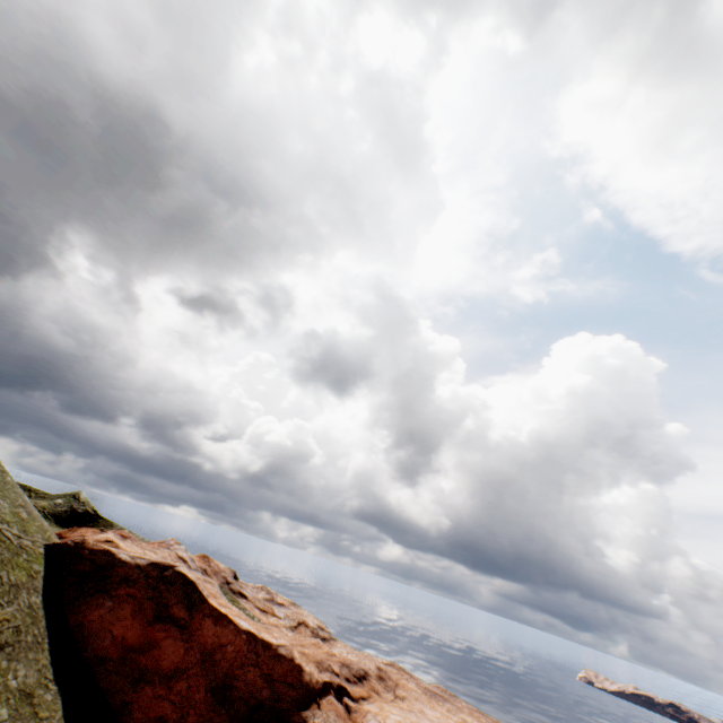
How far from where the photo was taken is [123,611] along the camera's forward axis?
26.0m

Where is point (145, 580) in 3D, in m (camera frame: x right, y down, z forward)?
(-16.73, 16.90, 27.95)

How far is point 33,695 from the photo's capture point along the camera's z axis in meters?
19.6

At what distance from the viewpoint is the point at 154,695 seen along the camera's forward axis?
24062mm

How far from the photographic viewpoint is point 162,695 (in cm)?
2414

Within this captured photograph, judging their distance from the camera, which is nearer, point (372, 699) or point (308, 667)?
point (308, 667)

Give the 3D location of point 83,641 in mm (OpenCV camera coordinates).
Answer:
(-18752, 18828, 24344)

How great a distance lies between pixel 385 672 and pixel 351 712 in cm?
1032

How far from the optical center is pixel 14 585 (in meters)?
22.7

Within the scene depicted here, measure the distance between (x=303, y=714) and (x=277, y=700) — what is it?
9.02 ft

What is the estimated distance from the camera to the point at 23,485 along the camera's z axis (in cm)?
4678

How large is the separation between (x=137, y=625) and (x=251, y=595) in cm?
2338

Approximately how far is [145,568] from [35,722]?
1008 centimetres

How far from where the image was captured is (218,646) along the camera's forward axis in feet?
88.6

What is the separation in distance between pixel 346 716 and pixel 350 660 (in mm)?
7332

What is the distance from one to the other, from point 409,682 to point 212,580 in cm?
2561

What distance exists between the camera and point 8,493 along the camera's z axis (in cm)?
2762

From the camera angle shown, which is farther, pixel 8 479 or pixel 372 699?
pixel 372 699

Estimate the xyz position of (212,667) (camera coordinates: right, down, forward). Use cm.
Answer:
(-1084, 2230, 2638)

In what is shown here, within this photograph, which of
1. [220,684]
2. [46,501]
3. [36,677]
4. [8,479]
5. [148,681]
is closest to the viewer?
[36,677]

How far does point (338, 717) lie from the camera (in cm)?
3028

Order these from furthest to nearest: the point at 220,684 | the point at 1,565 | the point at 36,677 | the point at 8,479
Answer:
the point at 8,479, the point at 220,684, the point at 1,565, the point at 36,677

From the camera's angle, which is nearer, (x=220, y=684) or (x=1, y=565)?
(x=1, y=565)
